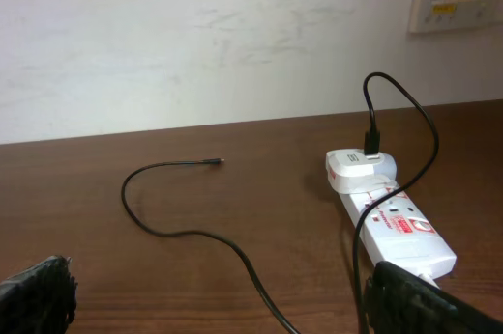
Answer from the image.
How far ahead, along the approach direction, is the socket seen at (396,223) from the gripper fingers? Tell me briefly.
180 millimetres from the fingertips.
How far ahead, along the approach direction, is the charger seen at (361,168) from the gripper fingers? Tell me briefly.
238 millimetres from the fingertips.
Looking at the image, does the socket seen at (396,223) sit to the right of the end effector? Reply YES or NO.
YES.
Align with the charger seen at (361,168): left or right? Tell me briefly.
Hmm, right.
